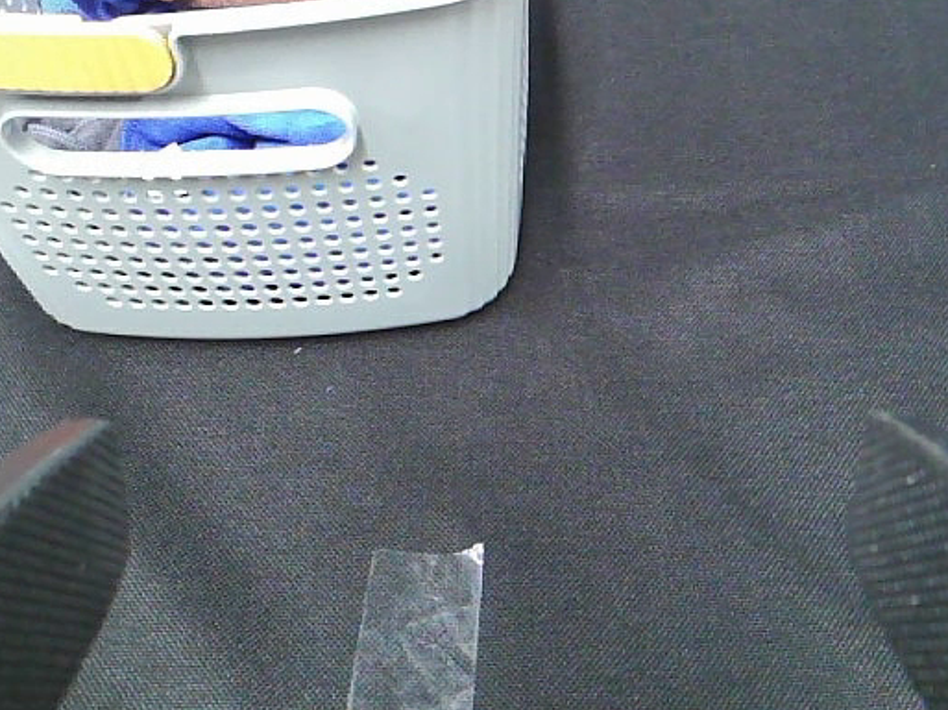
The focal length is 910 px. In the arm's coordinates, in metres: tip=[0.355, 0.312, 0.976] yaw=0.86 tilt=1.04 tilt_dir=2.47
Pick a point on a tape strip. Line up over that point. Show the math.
Tape strip: pixel (422, 636)
Going straight down, the gripper lands: below the picture
Offset right in the picture ≈ -0.033 m
Offset up in the picture ≈ 0.048 m
Picture right, in the arm's axes = (cos(yaw), sin(yaw)) = (cos(0.86), sin(0.86)) = (0.652, 0.758)
Picture up, in the arm's axes = (-sin(yaw), cos(yaw)) = (-0.758, 0.652)
Move = offset right × picture right + offset up × picture up = -0.033 × (0.652, 0.758) + 0.048 × (-0.758, 0.652) = (-0.058, 0.006) m
Target = tip + move = (0.355, 0.312) + (-0.058, 0.006) = (0.297, 0.318) m
Length of the move = √((-0.058)² + 0.006²) = 0.058 m
Lined up to begin with (within 0.02 m)? 0.058 ≥ 0.02, so no
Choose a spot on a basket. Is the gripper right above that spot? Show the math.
Basket: pixel (274, 235)
Going straight down, the gripper lands: below the picture
Offset right in the picture ≈ -0.092 m
Offset up in the picture ≈ 0.178 m
Picture right, in the arm's axes = (cos(yaw), sin(yaw)) = (cos(0.86), sin(0.86)) = (0.652, 0.758)
Picture up, in the arm's axes = (-sin(yaw), cos(yaw)) = (-0.758, 0.652)
Move = offset right × picture right + offset up × picture up = -0.092 × (0.652, 0.758) + 0.178 × (-0.758, 0.652) = (-0.195, 0.046) m
Target = tip + move = (0.355, 0.312) + (-0.195, 0.046) = (0.160, 0.358) m
Length of the move = √((-0.195)² + 0.046²) = 0.200 m
Lined up (within 0.02 m)? 0.200 ≥ 0.02, so no
